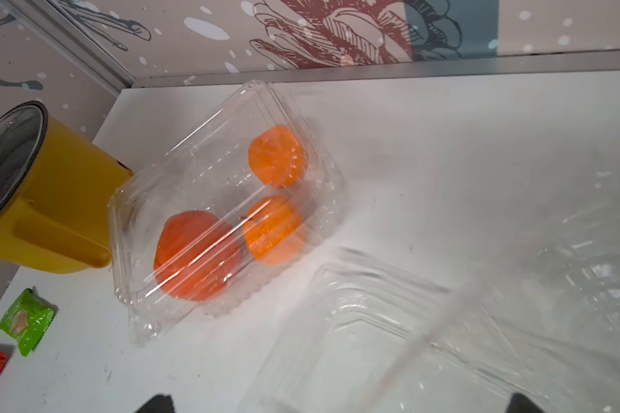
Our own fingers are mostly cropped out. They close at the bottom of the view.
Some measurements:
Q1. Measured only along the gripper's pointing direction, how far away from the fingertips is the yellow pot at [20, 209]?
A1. 21.7 cm.

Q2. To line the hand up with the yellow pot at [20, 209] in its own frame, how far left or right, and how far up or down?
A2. 30.0 cm to the left, then 4.1 cm down.

